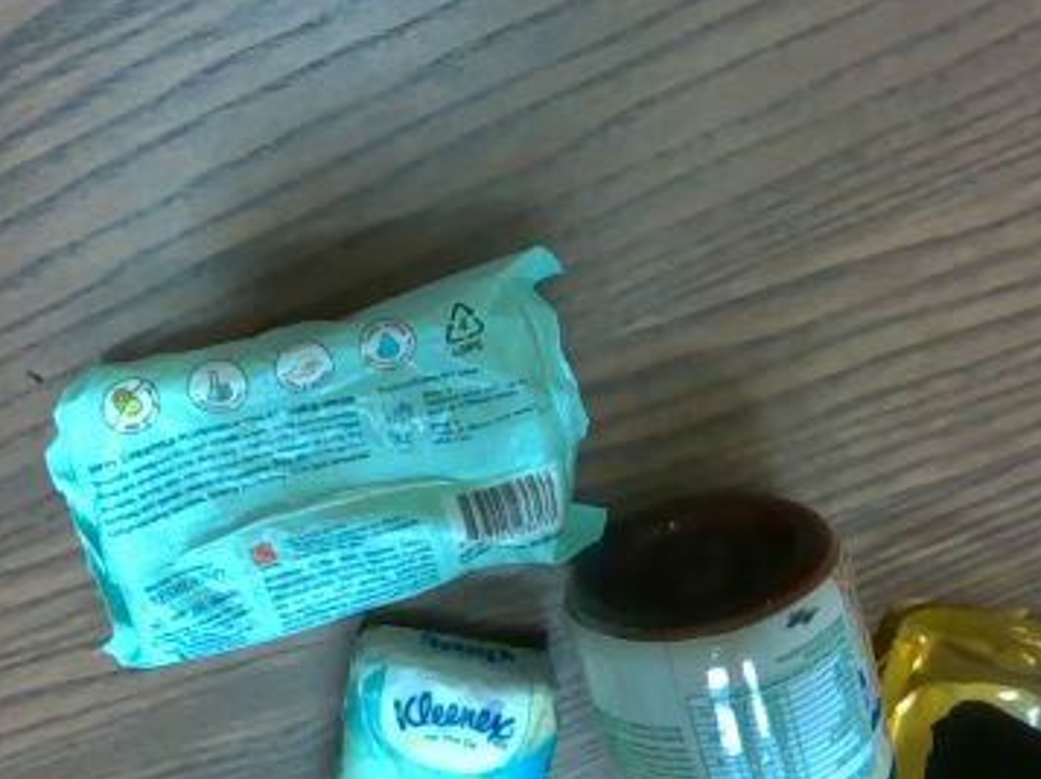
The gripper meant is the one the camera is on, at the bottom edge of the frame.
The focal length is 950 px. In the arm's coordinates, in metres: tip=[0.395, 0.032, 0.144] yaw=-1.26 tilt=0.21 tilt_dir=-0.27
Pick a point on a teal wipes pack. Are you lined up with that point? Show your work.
Teal wipes pack: pixel (450, 716)
Going straight down, the gripper lands at: (417, 414)
Error right in the picture ≈ 0.007 m
Error up in the picture ≈ -0.076 m
Picture right, in the arm's axes = (cos(yaw), sin(yaw)) = (cos(-1.26), sin(-1.26)) = (0.306, -0.952)
Picture up, in the arm's axes = (-sin(yaw), cos(yaw)) = (0.952, 0.306)
Move = error right · picture right + error up · picture up = 0.007 · (0.306, -0.952) + (-0.076) · (0.952, 0.306) = (-0.070, -0.030) m
Goal = tip + move = (0.395, 0.032) + (-0.070, -0.030) = (0.325, 0.002) m
Length of the move = √((-0.070)² + (-0.030)²) = 0.076 m
Lined up (within 0.02 m)? 0.076 ≥ 0.02, so no
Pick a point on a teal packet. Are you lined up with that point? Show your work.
Teal packet: pixel (316, 465)
Going straight down, the gripper lands at: (417, 414)
Error right in the picture ≈ -0.023 m
Error up in the picture ≈ -0.012 m
Picture right, in the arm's axes = (cos(yaw), sin(yaw)) = (cos(-1.26), sin(-1.26)) = (0.306, -0.952)
Picture up, in the arm's axes = (-sin(yaw), cos(yaw)) = (0.952, 0.306)
Move = error right · picture right + error up · picture up = -0.023 · (0.306, -0.952) + (-0.012) · (0.952, 0.306) = (-0.018, 0.018) m
Goal = tip + move = (0.395, 0.032) + (-0.018, 0.018) = (0.377, 0.050) m
Length of the move = √((-0.018)² + 0.018²) = 0.025 m
Lined up (within 0.02 m)? 0.025 ≥ 0.02, so no
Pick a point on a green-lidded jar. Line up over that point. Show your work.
Green-lidded jar: pixel (710, 605)
Going straight down, the gripper lands at: (417, 414)
Error right in the picture ≈ 0.060 m
Error up in the picture ≈ -0.035 m
Picture right, in the arm's axes = (cos(yaw), sin(yaw)) = (cos(-1.26), sin(-1.26)) = (0.306, -0.952)
Picture up, in the arm's axes = (-sin(yaw), cos(yaw)) = (0.952, 0.306)
Move = error right · picture right + error up · picture up = 0.060 · (0.306, -0.952) + (-0.035) · (0.952, 0.306) = (-0.015, -0.068) m
Goal = tip + move = (0.395, 0.032) + (-0.015, -0.068) = (0.380, -0.036) m
Length of the move = √((-0.015)² + (-0.068)²) = 0.070 m
Lined up before moving (within 0.02 m)? 0.070 ≥ 0.02, so no
